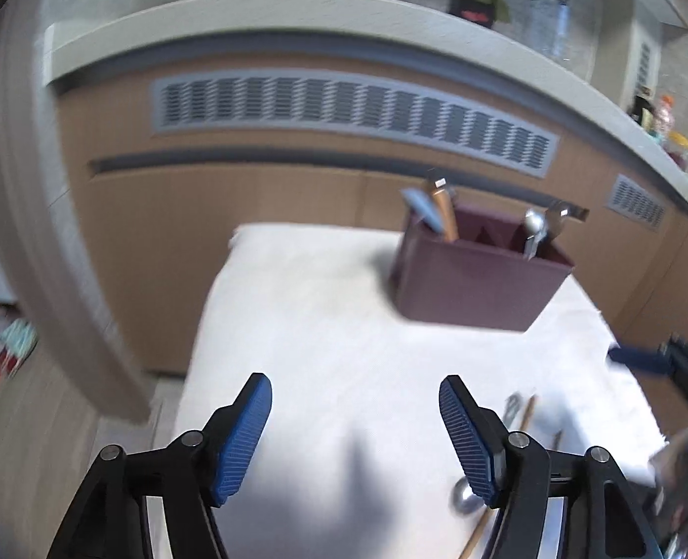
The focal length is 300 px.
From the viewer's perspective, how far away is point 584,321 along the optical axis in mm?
334

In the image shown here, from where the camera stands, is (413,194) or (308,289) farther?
(308,289)

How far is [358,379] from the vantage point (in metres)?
0.243

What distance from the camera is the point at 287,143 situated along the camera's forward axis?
13.93 inches

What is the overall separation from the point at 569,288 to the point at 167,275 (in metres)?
0.675

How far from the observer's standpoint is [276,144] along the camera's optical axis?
0.353 metres

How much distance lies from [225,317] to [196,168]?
0.222 m

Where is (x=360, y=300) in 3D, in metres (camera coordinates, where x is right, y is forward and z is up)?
(0.017, 0.319, -0.022)

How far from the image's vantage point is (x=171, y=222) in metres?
0.404

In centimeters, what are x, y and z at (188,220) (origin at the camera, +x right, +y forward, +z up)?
(-23.1, 40.6, 8.9)

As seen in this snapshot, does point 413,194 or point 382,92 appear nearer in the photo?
point 413,194

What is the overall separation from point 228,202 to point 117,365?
1.508ft

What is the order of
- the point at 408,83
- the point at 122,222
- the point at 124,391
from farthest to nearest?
1. the point at 124,391
2. the point at 122,222
3. the point at 408,83

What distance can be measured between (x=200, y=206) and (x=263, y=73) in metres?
0.203

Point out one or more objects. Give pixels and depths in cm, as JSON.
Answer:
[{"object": "dark purple caddy", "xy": [481, 279], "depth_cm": 25.9}, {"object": "metal spoon", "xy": [464, 499], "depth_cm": 16.5}, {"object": "white-clothed table", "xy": [328, 333], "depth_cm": 27.8}, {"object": "wooden handle", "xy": [446, 217], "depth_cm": 28.1}]

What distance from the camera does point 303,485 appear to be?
16.9 centimetres

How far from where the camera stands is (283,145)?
1.166ft

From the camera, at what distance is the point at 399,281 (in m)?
0.313
